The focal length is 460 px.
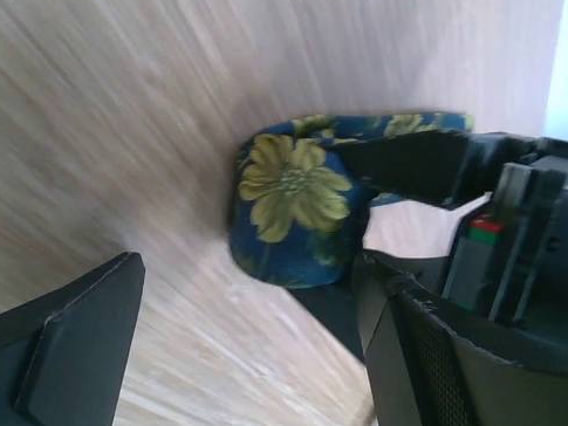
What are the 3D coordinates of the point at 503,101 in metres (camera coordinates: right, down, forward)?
(0.213, -0.110, 0.460)

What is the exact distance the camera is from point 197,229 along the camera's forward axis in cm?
17.2

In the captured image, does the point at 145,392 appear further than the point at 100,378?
Yes

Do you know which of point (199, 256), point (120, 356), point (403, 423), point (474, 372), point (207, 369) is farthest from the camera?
point (207, 369)

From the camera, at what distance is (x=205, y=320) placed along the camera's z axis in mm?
194

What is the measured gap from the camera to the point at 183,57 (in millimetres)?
141

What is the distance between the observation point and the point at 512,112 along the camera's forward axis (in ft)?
1.664

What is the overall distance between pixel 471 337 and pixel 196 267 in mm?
115

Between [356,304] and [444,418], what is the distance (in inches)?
2.67

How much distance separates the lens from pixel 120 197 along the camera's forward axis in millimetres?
139

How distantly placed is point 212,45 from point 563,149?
143 millimetres

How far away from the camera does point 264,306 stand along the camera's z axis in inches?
8.99

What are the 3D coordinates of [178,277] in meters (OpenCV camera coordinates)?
(-0.040, 0.025, 0.172)

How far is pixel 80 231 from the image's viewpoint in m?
0.132

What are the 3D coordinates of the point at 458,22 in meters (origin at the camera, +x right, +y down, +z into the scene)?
(0.115, -0.126, 0.308)

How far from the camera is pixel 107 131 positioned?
5.05 inches

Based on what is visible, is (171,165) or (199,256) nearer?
(171,165)

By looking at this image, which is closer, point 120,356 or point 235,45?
point 120,356

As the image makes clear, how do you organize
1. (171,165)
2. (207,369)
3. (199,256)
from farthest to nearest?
(207,369) → (199,256) → (171,165)

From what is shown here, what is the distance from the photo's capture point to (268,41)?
0.170 meters

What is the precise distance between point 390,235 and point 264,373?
14.0 cm

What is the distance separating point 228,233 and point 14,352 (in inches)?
4.81

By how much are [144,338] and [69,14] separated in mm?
113
